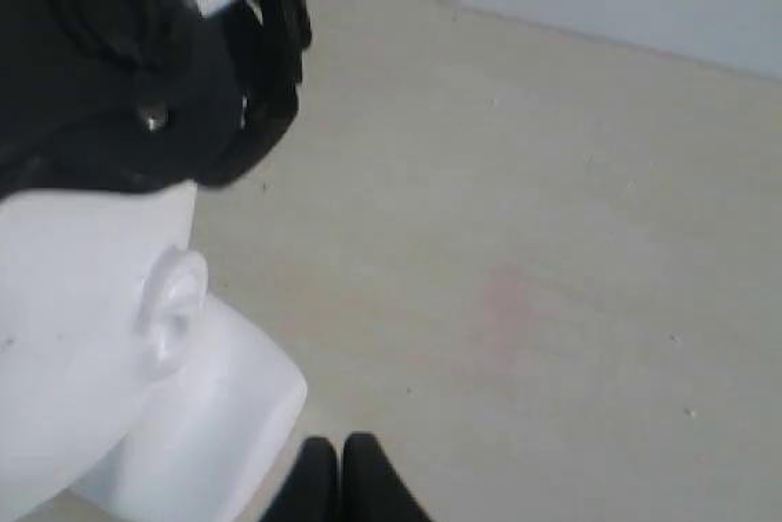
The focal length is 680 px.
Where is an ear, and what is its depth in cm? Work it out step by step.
Location: (173, 301)
Opposite edges: (144, 372), (192, 249)
Size in pixels = √((192 − 144)² + (372 − 249)²) = 132 px
Real size ≈ 4.8 cm
Distance = focal length × real size / size in pixels = 680 × 4.8 / 132 = 24.7 cm
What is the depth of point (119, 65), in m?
0.155
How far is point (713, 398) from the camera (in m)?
0.454
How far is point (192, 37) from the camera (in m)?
0.169
